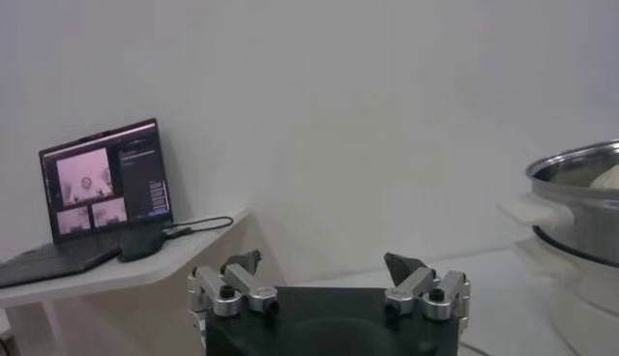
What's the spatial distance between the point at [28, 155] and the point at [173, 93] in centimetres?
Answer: ~45.9 cm
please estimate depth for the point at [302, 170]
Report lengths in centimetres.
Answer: ~74.8 cm
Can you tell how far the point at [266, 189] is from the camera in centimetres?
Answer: ~76.6 cm
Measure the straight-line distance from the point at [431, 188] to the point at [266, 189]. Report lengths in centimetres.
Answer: ~38.0 cm
